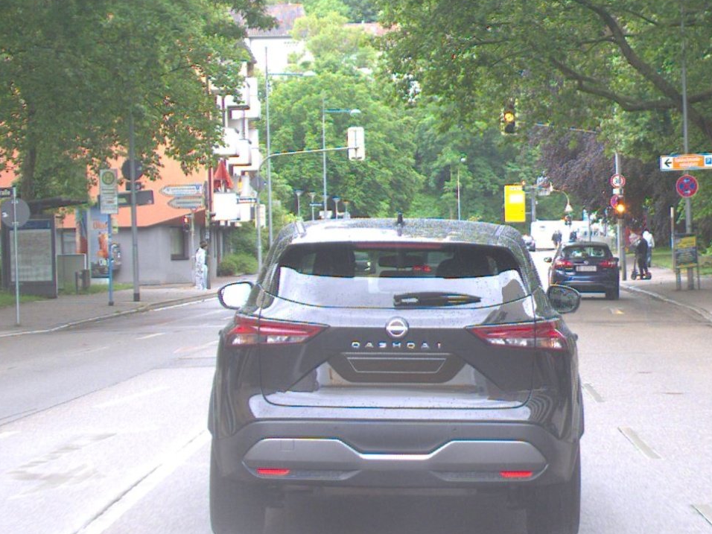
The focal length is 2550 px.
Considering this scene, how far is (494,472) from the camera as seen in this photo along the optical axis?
450 inches

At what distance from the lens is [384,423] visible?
452 inches

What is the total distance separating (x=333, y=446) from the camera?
1145 centimetres

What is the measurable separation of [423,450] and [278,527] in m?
0.74

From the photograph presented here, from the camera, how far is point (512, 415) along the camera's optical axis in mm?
11468

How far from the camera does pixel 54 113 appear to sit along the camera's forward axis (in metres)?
77.8

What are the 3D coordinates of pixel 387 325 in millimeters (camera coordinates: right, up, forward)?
(143, -265, 11519)

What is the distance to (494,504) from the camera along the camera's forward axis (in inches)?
466

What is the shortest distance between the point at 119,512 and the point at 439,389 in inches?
117

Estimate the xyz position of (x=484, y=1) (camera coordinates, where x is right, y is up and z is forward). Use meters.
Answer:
(3.38, 6.97, 67.34)

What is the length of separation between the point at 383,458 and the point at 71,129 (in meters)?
63.8

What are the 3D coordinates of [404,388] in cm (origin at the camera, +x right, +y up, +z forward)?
(22, -55, 1154)

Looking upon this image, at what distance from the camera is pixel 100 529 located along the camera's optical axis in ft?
42.8

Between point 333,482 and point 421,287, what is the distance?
958mm

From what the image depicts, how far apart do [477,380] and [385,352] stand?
0.43 meters

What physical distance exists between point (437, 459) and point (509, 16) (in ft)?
221

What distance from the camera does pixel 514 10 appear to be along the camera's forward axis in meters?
78.1

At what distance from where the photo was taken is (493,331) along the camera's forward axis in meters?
11.4
